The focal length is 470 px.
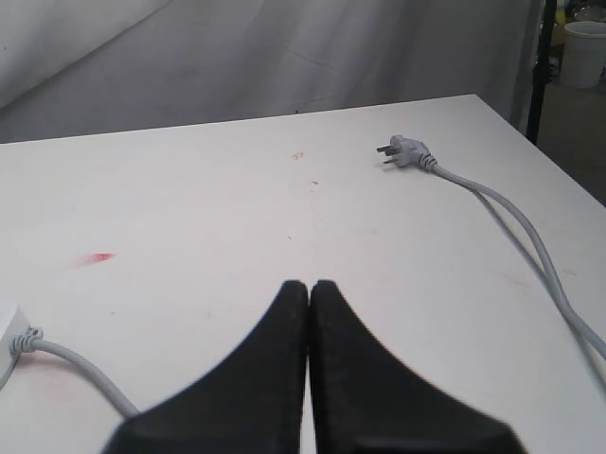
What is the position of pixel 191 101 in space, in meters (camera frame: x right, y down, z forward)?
(-0.219, -0.211, 0.930)

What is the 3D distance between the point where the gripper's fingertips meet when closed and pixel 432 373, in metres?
0.22

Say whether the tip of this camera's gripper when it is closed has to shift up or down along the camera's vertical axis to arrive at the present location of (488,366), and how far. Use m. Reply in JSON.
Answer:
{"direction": "down", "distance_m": 0.070}

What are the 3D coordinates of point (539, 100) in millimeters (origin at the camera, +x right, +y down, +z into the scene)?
(482, -217, 957)

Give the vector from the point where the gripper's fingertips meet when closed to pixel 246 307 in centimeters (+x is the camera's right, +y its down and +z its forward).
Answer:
(-4.5, 4.4, 24.3)

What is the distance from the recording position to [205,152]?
0.59 m

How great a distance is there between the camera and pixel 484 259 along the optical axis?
39.1 centimetres

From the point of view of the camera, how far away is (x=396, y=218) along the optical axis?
448 mm

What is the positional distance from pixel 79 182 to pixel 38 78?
435 millimetres

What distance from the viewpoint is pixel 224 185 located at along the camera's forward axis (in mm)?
520

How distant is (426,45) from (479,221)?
596 millimetres

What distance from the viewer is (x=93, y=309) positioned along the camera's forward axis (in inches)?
14.68

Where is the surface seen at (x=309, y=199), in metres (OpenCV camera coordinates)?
(0.007, -0.009, 0.484)

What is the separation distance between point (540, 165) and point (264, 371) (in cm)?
51.2

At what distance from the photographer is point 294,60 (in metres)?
0.92

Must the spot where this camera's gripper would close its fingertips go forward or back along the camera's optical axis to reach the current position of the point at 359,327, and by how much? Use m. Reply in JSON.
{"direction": "back", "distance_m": 0.028}

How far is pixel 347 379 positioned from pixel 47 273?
414 millimetres

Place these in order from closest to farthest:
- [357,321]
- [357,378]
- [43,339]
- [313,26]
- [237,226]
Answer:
[357,378]
[357,321]
[43,339]
[237,226]
[313,26]

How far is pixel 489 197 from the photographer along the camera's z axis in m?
0.47

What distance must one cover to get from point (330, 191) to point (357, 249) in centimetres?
10.0

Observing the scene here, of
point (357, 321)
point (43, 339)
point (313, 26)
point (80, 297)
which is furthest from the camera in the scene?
point (313, 26)

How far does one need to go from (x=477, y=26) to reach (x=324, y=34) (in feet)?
0.97

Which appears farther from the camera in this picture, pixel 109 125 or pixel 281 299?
pixel 109 125

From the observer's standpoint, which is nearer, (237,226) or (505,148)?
(237,226)

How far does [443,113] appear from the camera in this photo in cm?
64.0

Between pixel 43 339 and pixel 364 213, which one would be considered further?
pixel 364 213

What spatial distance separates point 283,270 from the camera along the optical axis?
1.299ft
